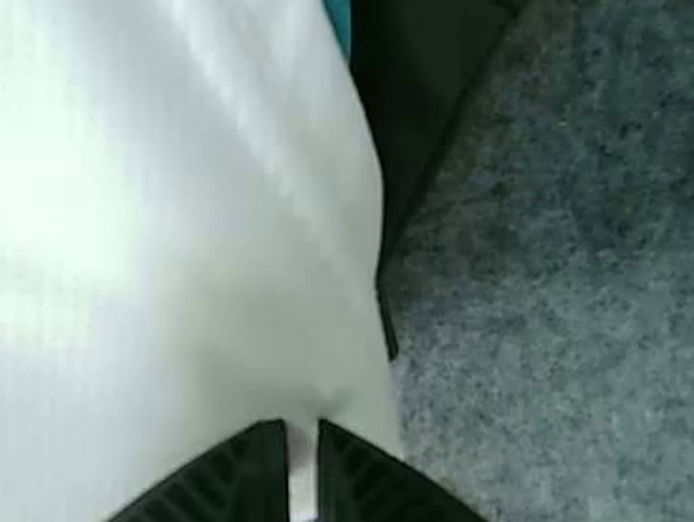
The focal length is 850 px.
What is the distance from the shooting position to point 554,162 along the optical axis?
0.15m

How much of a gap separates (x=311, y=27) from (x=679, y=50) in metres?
0.07

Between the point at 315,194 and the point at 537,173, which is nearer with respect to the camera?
the point at 315,194

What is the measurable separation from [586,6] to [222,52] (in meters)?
0.07

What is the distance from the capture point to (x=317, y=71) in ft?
0.37

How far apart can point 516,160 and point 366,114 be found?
0.03 m

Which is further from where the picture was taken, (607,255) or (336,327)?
(607,255)

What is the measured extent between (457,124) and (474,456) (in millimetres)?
62

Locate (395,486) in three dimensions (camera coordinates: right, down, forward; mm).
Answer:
(6, 29, 110)

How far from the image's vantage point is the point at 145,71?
0.323ft

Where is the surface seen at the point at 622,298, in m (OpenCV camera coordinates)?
(0.048, 0.007, 0.151)

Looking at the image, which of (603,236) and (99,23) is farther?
(603,236)

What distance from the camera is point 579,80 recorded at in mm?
142

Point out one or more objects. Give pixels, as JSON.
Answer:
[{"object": "white shirt", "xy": [16, 224]}]

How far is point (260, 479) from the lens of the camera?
11.3cm

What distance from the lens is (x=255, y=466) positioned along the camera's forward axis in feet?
0.37

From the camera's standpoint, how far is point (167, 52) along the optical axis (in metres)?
0.10

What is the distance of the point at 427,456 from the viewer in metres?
0.16
